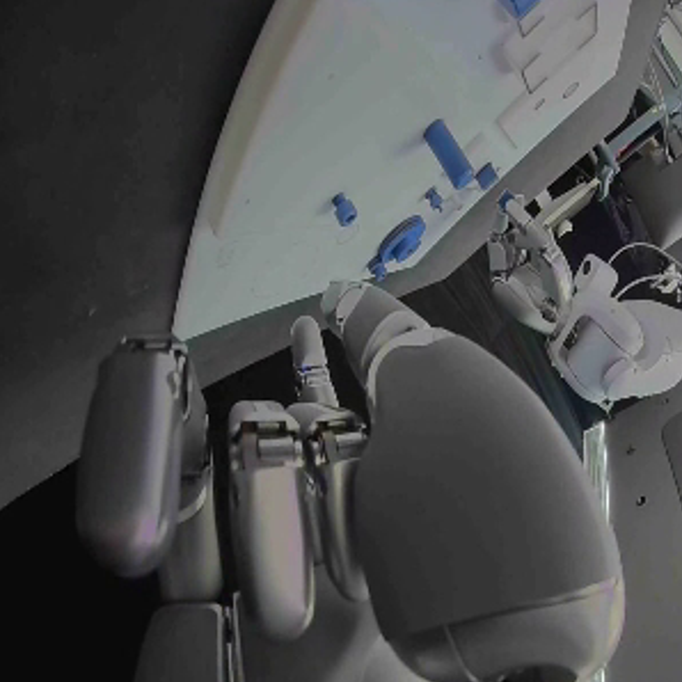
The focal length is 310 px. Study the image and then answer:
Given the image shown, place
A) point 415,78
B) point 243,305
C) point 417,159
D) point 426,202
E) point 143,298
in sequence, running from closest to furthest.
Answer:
point 415,78
point 143,298
point 417,159
point 243,305
point 426,202

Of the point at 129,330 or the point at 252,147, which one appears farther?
the point at 129,330

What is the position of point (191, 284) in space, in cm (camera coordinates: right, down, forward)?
(-9.1, -2.8, 17.6)

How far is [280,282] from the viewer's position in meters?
0.25

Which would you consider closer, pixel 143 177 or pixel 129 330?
pixel 143 177

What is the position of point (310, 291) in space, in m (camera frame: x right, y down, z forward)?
(-0.031, -0.040, 0.309)

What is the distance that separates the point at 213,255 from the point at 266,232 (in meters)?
0.03

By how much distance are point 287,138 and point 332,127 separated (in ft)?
0.08

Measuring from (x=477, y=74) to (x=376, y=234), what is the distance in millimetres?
148

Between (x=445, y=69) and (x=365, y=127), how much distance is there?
5.8cm

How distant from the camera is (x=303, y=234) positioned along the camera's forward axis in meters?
0.21

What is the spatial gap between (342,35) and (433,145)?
0.318 feet

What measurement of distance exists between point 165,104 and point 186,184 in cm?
3.7

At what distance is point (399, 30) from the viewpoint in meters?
0.10

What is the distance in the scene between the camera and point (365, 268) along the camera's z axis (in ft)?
1.15

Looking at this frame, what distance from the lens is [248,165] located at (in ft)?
0.39

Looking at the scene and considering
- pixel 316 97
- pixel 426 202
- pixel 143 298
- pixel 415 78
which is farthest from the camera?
pixel 426 202

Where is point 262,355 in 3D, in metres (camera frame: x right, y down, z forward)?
(-0.102, 0.014, 0.393)

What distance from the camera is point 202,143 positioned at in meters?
0.12

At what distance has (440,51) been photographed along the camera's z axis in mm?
131

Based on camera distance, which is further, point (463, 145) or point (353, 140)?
point (463, 145)

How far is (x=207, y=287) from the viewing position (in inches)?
7.48

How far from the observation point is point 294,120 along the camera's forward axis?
0.11 meters
